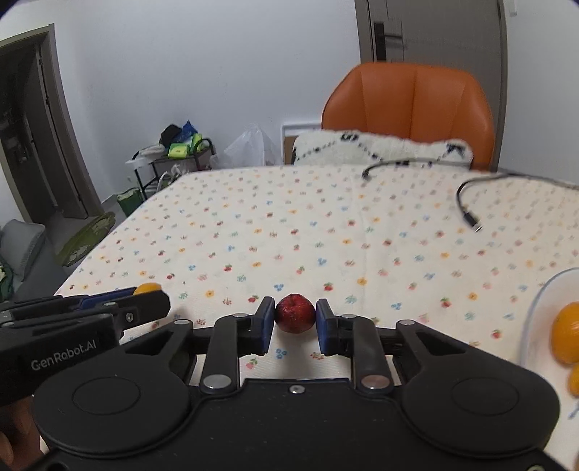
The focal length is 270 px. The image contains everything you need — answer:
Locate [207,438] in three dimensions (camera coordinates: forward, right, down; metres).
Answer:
(0.038, -0.017, 0.037)

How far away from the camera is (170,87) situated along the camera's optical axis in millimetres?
1517

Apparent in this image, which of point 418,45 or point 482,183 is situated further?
point 418,45

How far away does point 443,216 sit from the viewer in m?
0.26

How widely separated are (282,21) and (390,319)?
5.342 feet

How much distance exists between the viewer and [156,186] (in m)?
1.91

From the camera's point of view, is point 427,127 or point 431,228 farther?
point 427,127

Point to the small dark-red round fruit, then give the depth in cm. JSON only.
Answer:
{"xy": [295, 318], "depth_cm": 13.3}

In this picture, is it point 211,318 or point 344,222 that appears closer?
point 211,318

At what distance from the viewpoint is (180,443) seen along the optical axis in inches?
1.41

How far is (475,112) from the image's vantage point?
49.9cm

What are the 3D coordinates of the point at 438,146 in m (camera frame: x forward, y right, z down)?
(0.557, 0.337, -0.223)

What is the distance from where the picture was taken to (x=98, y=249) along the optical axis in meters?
0.28

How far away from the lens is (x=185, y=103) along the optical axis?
5.172 ft

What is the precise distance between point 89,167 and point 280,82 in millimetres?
1972

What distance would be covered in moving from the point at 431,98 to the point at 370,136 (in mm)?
216

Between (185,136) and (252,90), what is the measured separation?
543mm

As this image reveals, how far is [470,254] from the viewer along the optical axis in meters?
0.20
